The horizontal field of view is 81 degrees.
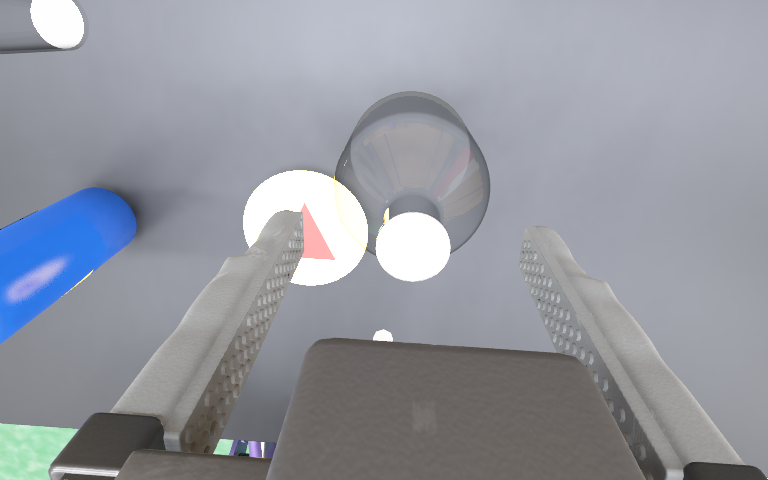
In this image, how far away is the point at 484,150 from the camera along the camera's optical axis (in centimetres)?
34.3

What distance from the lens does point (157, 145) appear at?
1.157 feet

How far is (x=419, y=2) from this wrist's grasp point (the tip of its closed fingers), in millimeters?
209

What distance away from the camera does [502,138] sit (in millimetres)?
339

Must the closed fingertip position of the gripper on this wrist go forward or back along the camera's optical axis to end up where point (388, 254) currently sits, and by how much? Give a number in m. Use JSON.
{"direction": "forward", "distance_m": 0.025}

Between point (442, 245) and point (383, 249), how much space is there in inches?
0.99

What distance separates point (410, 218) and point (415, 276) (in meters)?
0.027

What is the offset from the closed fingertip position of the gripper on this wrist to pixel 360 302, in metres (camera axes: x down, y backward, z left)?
(0.057, -0.237, 0.032)

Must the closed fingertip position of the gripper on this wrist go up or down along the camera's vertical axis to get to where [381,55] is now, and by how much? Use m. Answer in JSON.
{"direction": "up", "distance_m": 0.129}

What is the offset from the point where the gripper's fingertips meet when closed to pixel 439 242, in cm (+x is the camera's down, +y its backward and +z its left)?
(0.2, -2.2, -1.3)

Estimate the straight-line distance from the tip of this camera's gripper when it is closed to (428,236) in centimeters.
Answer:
2.2

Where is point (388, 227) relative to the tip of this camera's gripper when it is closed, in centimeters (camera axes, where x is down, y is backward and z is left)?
(-0.5, -2.0, 0.9)

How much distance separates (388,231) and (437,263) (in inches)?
1.01

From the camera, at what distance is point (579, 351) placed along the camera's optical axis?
4.30 inches

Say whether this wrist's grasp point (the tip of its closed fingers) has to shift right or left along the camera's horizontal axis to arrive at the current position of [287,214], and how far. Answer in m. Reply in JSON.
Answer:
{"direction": "left", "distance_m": 0.045}

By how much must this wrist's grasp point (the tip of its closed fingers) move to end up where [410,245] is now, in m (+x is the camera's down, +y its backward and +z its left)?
(0.003, -0.023, -0.001)

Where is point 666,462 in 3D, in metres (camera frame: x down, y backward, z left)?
(0.037, -0.076, -0.047)

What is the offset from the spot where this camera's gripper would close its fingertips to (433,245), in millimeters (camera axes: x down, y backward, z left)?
(3, -22, -10)

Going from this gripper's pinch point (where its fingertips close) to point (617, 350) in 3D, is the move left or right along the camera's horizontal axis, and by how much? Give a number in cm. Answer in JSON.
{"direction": "right", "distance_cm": 4.2}

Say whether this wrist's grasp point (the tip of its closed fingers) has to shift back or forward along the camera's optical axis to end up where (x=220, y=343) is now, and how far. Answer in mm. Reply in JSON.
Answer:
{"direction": "back", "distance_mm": 71}
